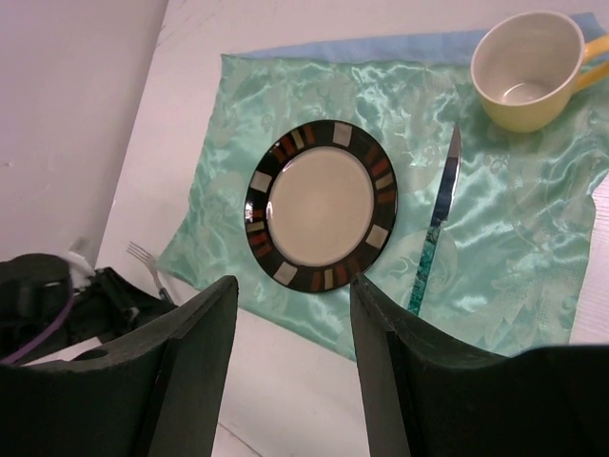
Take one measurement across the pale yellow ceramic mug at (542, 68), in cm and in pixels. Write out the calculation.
True size ≈ 8.5 cm
Edge pixels: (504, 21), (568, 100)
Size in pixels = √((568 - 504)² + (100 - 21)²) = 102 px
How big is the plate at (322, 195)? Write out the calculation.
True size ≈ 22.0 cm
Edge pixels: (320, 121), (320, 291)
Size in pixels = 291 - 121 = 170 px
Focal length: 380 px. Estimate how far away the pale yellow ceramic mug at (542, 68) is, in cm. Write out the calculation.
Depth = focal length × true size / size in pixels = 380 × 8.5 / 102 = 31.7 cm
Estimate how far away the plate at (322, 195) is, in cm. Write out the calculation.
Depth = focal length × true size / size in pixels = 380 × 22.0 / 170 = 49.2 cm
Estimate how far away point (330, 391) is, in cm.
46.7
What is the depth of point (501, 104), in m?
0.31
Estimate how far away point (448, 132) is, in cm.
42.0
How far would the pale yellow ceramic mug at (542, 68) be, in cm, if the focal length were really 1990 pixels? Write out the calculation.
Depth = focal length × true size / size in pixels = 1990 × 8.5 / 102 = 165.8 cm
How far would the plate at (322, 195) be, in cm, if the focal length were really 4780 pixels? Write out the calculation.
Depth = focal length × true size / size in pixels = 4780 × 22.0 / 170 = 618.6 cm
